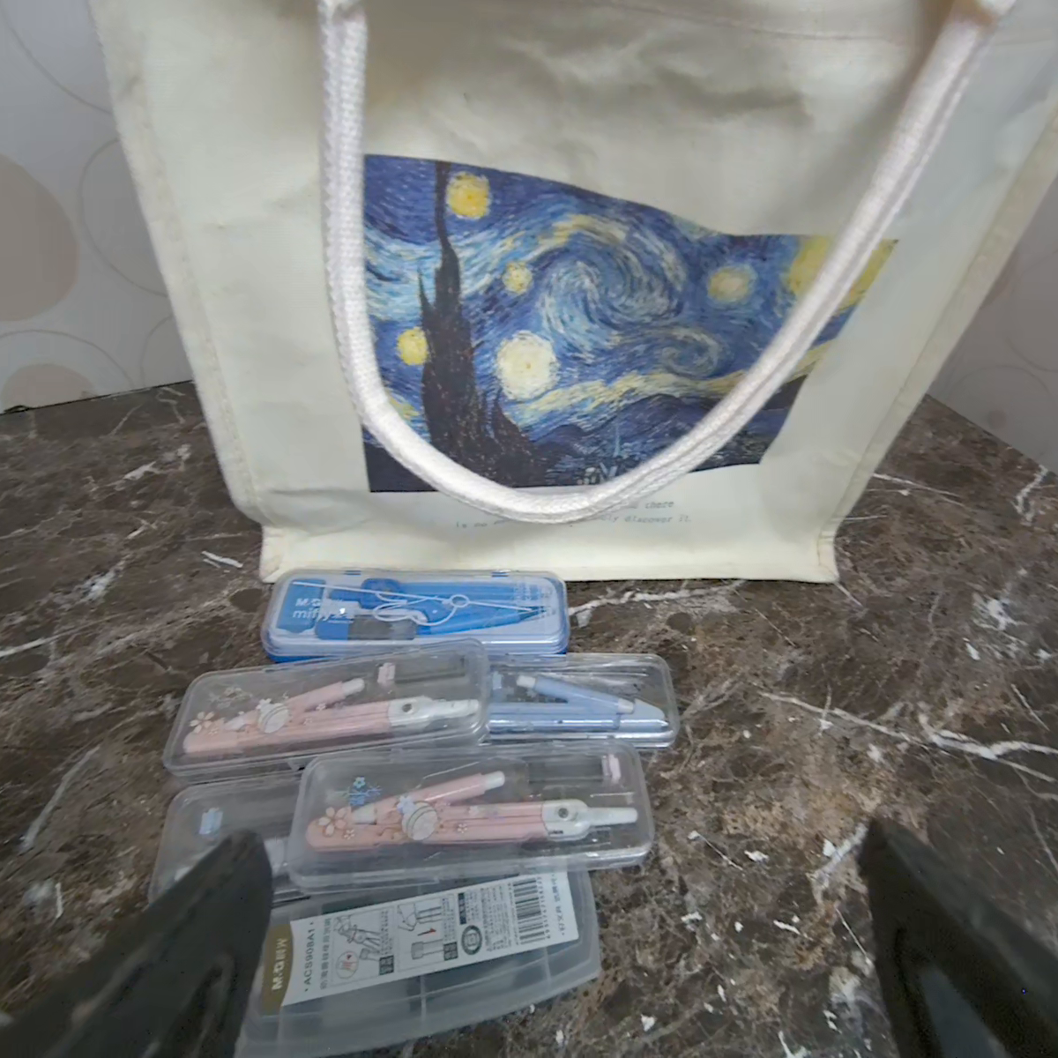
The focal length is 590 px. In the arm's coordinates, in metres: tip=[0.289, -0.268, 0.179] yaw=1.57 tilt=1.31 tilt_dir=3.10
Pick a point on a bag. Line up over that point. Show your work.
Bag: at (642, 110)
Where the gripper would land: below the picture
Error right in the picture ≈ 0.017 m
Error up in the picture ≈ 0.197 m
Picture right, in the arm's axes = (cos(yaw), sin(yaw)) = (cos(1.57), sin(1.57)) = (0.001, 1.000)
Picture up, in the arm's axes = (-sin(yaw), cos(yaw)) = (-1.000, 0.001)
Move = error right * picture right + error up * picture up = 0.017 * (0.001, 1.000) + 0.197 * (-1.000, 0.001) = (-0.197, 0.017) m
New position = tip + move = (0.289, -0.268) + (-0.197, 0.017) = (0.092, -0.251) m
Distance to move = sqrt((-0.197)^2 + 0.017^2) = 0.198 m
Already lined up (within 0.02 m)? 0.198 >= 0.02, so no
